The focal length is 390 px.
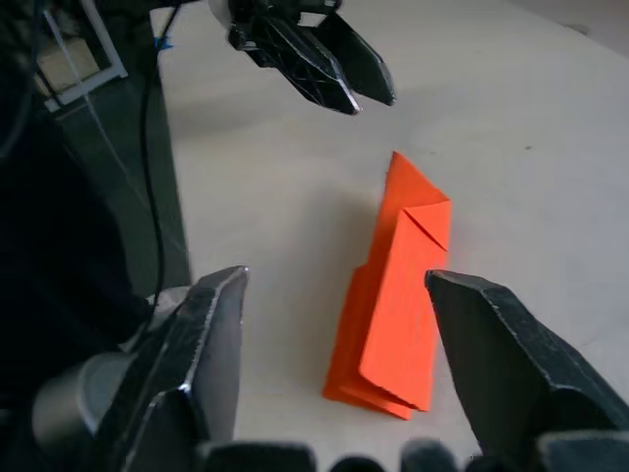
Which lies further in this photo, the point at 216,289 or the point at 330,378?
the point at 330,378

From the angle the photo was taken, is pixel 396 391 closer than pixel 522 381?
No

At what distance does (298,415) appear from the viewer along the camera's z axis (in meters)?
0.162

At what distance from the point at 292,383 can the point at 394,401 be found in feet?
0.146

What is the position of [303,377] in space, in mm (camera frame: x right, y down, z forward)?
(-5, 65, 172)

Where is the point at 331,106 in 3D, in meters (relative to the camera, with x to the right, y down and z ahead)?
(0.009, -0.064, 0.199)

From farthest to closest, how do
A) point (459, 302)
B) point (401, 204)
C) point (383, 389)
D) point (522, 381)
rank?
1. point (401, 204)
2. point (383, 389)
3. point (459, 302)
4. point (522, 381)

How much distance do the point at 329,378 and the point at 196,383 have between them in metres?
0.122

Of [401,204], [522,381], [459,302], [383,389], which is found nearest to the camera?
[522,381]

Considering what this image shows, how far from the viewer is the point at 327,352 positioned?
0.180 metres

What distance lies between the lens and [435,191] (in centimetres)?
22.5

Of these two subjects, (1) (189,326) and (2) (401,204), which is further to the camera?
(2) (401,204)

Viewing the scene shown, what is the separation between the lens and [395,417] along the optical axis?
16.3cm

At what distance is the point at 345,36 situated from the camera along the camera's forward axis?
0.213m

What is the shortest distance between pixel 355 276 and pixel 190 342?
148mm

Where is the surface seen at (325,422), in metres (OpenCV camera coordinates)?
(0.005, 0.079, 0.159)

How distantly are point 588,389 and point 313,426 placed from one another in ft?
0.404

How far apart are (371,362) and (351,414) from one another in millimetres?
27

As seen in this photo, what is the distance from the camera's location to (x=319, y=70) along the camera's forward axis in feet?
0.617

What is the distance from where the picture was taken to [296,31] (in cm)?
19.3

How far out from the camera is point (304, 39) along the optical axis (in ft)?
0.629

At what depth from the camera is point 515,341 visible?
0.065m

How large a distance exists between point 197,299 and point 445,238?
0.164m
